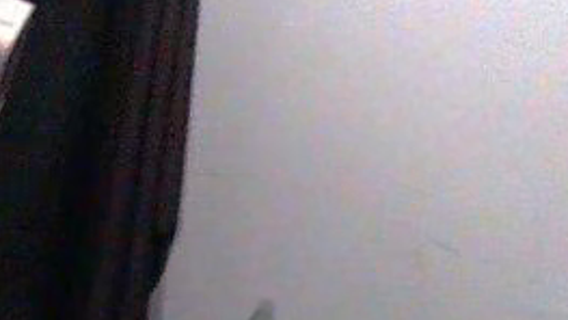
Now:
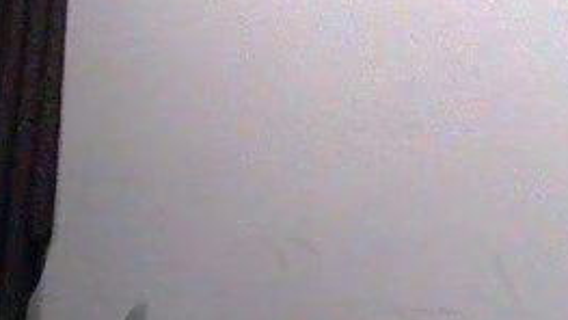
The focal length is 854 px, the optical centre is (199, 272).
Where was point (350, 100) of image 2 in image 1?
[501, 103]
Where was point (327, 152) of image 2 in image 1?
[473, 155]
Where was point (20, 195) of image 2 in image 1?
[147, 189]
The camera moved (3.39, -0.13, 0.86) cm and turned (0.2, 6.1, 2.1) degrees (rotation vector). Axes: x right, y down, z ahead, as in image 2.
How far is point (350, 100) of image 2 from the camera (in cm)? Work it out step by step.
Match in image 1: (501, 103)
Lens distortion: small
With the camera's turn undone = (501, 103) rotated by (-0.2, -6.1, -2.1) degrees = (396, 102)
Shift in x = 396 − 350 = 46 px
Pixels from centre = 396 − 199 = 197 px
Depth = (focal length × move right − pixels from centre × move ahead) / shift = (854 × 3.39 − 197 × 0.86) / 46 = (2895.06 − 169.42) / 46 = 2725.64 / 46 = 59.3 cm
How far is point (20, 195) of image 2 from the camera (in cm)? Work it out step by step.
Match in image 1: (147, 189)
Lens distortion: small
With the camera's turn undone = (147, 189) rotated by (-0.2, -6.1, -2.1) degrees = (52, 195)
Shift in x = 52 − 20 = 32 px
Pixels from centre = 52 − 199 = -147 px
Depth = (focal length × move right − pixels from centre × move ahead) / shift = (854 × 3.39 − (-147) × 0.86) / 32 = (2895.06 − (-126.42)) / 32 = 3021.48 / 32 = 94.4 cm
